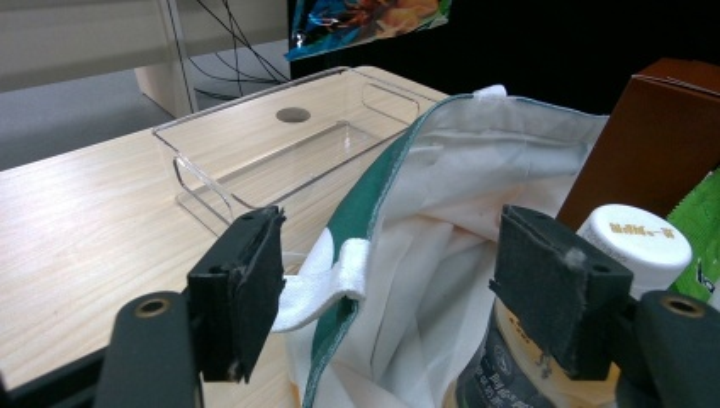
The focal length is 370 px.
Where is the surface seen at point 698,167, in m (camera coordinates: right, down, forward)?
(0.163, -0.018, 0.176)

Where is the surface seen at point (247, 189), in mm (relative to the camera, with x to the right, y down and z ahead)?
(-119, -16, 391)

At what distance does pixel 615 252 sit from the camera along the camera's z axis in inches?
4.55

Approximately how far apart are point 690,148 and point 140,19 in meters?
1.66

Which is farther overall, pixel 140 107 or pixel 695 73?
pixel 140 107

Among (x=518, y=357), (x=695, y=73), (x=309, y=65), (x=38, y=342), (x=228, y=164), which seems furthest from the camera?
(x=309, y=65)

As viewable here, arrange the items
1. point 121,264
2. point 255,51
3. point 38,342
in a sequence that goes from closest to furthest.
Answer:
point 38,342 < point 121,264 < point 255,51

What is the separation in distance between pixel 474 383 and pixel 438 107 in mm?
148

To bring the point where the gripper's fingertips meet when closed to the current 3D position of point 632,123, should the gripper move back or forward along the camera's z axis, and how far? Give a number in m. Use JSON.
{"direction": "forward", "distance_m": 0.075}

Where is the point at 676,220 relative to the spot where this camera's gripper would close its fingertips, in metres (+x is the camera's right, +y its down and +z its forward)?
(0.130, -0.001, 0.048)

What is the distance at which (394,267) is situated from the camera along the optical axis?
0.30m

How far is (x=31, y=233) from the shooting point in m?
0.32

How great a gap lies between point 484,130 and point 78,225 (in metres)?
0.36

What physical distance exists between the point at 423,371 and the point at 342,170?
165mm

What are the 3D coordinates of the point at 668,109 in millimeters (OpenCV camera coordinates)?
(148, -46, 176)

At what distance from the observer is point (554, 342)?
0.253ft

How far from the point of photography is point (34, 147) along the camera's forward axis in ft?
4.95

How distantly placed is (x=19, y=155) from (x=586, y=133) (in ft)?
6.32

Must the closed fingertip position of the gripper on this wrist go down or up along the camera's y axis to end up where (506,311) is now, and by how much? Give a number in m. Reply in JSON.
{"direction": "down", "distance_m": 0.035}

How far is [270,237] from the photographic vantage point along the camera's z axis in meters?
0.09

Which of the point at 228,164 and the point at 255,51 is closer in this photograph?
the point at 228,164

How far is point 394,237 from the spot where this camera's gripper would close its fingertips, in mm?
221

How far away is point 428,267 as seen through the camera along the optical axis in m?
0.31

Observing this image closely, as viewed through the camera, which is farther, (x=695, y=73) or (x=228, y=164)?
(x=228, y=164)

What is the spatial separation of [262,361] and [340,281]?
157mm

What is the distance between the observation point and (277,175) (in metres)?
0.42

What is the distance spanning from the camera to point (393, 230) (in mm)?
335
